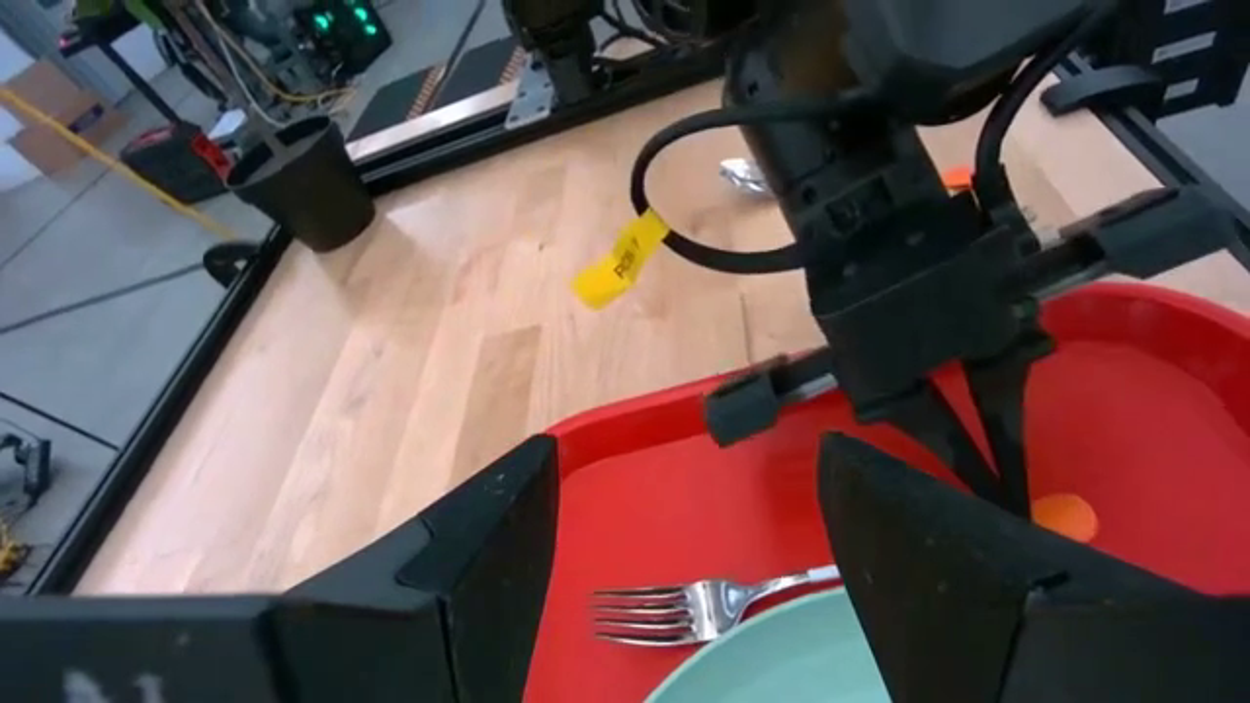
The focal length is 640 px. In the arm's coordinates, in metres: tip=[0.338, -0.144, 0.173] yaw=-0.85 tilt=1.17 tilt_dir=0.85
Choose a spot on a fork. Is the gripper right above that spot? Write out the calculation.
Fork: pixel (657, 616)
Spot straight below the gripper: below the image
Error right in the image ~ -0.057 m
Error up in the image ~ 0.057 m
Image right, in the arm's axes = (cos(yaw), sin(yaw)) = (cos(-0.85), sin(-0.85)) = (0.660, -0.751)
Image up, in the arm's axes = (-sin(yaw), cos(yaw)) = (0.751, 0.660)
Move = error right * image right + error up * image up = -0.057 * (0.660, -0.751) + 0.057 * (0.751, 0.660) = (0.005, 0.080) m
Target = tip + move = (0.338, -0.144) + (0.005, 0.080) = (0.343, -0.064) m
Distance to move = sqrt(0.005**2 + 0.080**2) = 0.080 m
Lined up (within 0.02 m)? 0.080 >= 0.02, so no
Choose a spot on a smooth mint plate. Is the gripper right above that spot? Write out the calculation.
Smooth mint plate: pixel (791, 657)
Spot straight below the gripper: below the image
Error right in the image ~ 0.000 m
Error up in the image ~ 0.024 m
Image right, in the arm's axes = (cos(yaw), sin(yaw)) = (cos(-0.85), sin(-0.85)) = (0.660, -0.751)
Image up, in the arm's axes = (-sin(yaw), cos(yaw)) = (0.751, 0.660)
Move = error right * image right + error up * image up = 0.000 * (0.660, -0.751) + 0.024 * (0.751, 0.660) = (0.018, 0.016) m
Target = tip + move = (0.338, -0.144) + (0.018, 0.016) = (0.356, -0.128) m
Distance to move = sqrt(0.018**2 + 0.016**2) = 0.024 m
Lined up (within 0.02 m)? 0.024 >= 0.02, so no
